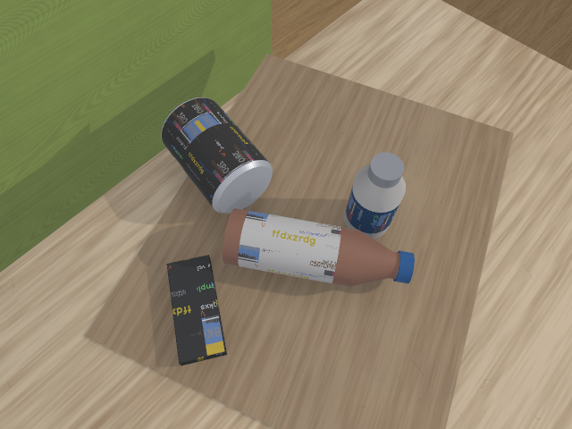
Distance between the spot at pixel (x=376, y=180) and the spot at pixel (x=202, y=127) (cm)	18.1 centimetres
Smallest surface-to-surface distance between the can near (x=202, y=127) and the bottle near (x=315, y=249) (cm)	1.1 centimetres
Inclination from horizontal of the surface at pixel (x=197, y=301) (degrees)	0°
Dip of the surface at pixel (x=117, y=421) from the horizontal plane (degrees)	0°
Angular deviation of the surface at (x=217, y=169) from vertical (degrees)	61°
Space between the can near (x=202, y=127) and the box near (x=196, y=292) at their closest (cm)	4.5 centimetres
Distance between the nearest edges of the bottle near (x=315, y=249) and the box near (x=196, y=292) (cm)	1.5 centimetres
